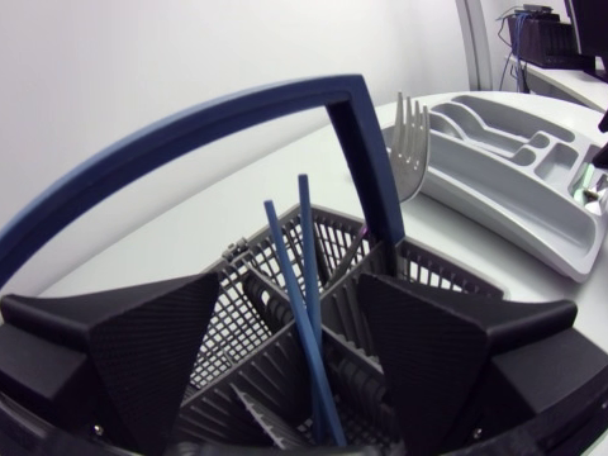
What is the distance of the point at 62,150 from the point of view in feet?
1.29

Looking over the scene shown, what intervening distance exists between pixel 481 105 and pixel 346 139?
0.50 metres

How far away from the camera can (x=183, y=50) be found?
17.53 inches

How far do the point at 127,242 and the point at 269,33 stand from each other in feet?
1.75

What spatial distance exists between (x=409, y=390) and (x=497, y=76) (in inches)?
58.23

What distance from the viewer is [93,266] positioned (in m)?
0.46

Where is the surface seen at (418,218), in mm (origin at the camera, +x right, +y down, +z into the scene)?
(138, -10, 327)

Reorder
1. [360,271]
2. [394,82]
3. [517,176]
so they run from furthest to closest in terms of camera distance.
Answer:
[394,82] → [517,176] → [360,271]

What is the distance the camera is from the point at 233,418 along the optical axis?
12.0 centimetres

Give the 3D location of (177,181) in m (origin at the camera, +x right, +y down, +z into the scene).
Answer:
(-0.264, -0.095, 0.555)

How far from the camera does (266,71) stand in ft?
1.82

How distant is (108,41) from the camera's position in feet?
1.17

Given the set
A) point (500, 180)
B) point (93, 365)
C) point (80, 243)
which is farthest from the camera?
point (80, 243)

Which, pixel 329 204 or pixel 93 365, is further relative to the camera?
pixel 329 204

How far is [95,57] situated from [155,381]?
0.57 meters

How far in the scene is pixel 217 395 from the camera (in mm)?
112

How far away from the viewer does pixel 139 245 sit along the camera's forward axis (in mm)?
468

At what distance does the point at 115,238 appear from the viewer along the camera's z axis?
523mm

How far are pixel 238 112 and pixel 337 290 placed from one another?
0.10 meters

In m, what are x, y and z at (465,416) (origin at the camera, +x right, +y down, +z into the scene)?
(0.038, 0.044, 0.048)

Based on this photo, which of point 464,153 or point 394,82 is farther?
point 394,82

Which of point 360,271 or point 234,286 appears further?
point 234,286

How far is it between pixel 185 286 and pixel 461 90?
1231 mm
